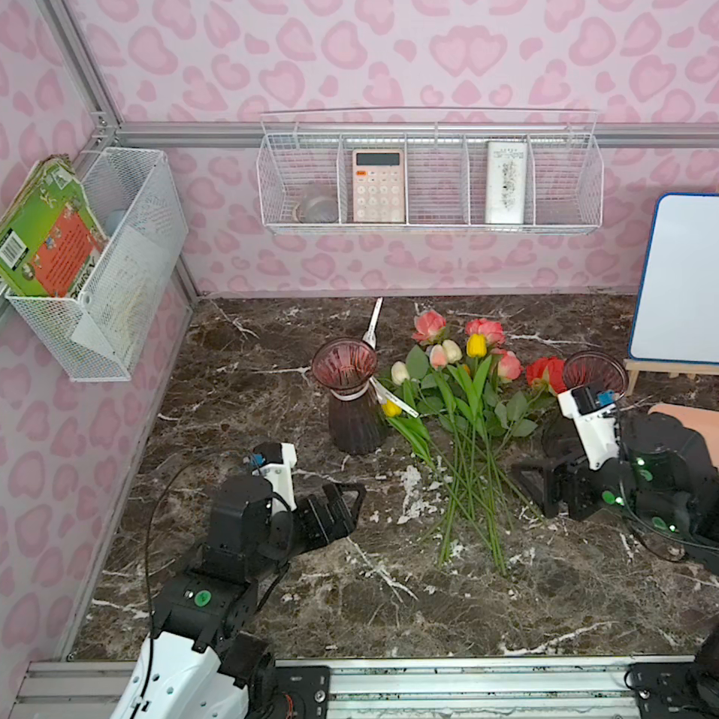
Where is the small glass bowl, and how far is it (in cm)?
(322, 209), 96.9 cm
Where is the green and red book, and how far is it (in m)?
(52, 239), 0.738 m
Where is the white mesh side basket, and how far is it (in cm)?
(97, 329), 73.2 cm
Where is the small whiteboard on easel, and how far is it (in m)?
(703, 305), 0.956 m
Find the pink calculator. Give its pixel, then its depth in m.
(378, 174), 0.958 m
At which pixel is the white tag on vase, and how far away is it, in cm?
(394, 400), 94.9 cm
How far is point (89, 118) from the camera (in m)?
0.918
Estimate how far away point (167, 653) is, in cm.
51.7
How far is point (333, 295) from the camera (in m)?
1.249
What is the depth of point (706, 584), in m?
0.843
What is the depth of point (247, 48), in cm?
88.7
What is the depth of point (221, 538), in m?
0.587
